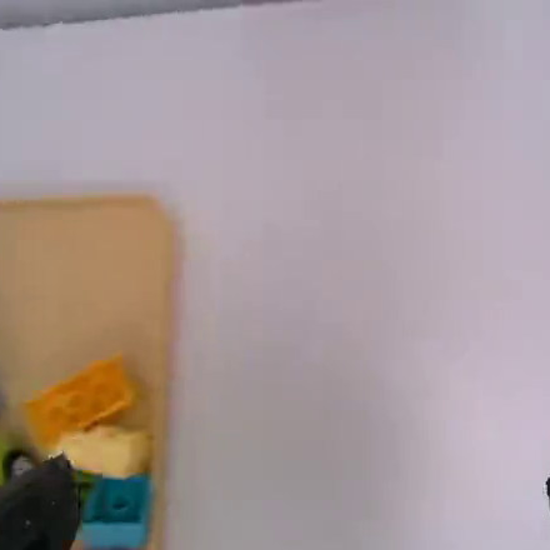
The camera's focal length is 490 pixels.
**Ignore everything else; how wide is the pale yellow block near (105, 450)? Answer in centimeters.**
That'd be about 2.8 cm.

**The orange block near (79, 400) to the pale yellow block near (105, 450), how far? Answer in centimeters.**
Around 3.9 cm.

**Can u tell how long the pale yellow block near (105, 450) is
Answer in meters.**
Around 0.052 m, longest side.

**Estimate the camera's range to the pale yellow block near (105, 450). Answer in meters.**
Somewhere near 0.279 m.

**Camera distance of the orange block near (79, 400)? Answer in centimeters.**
It's roughly 29.6 cm from the lens.

